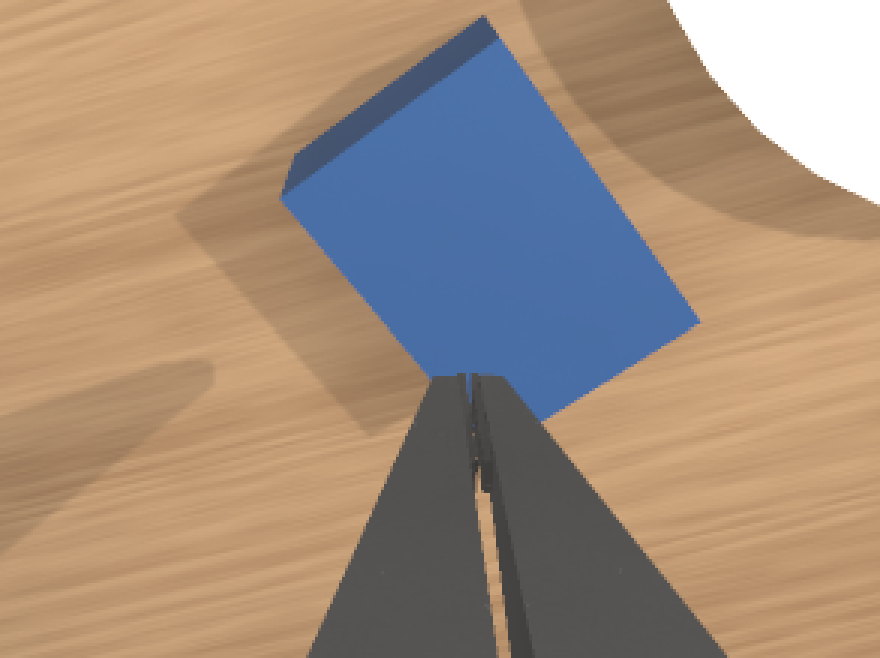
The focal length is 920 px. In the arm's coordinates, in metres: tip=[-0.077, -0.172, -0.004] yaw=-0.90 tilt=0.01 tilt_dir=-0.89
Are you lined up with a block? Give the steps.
Block: at (485, 229)
Where the gripper would land: (453, 299)
Gap right in the image ≈ 0.005 m
Gap up in the image ≈ 0.015 m
Image right, in the arm's axes = (cos(yaw), sin(yaw)) = (cos(-0.90), sin(-0.90)) = (0.622, -0.783)
Image up, in the arm's axes = (-sin(yaw), cos(yaw)) = (0.783, 0.622)
Move = gap right · image right + gap up · image up = 0.005 · (0.622, -0.783) + 0.015 · (0.783, 0.622) = (0.015, 0.005) m
New position = tip + move = (-0.077, -0.172) + (0.015, 0.005) = (-0.062, -0.167) m
Length of the move = √(0.015² + 0.005²) = 0.016 m
Lined up (within 0.02 m)? 0.016 < 0.02, so yes
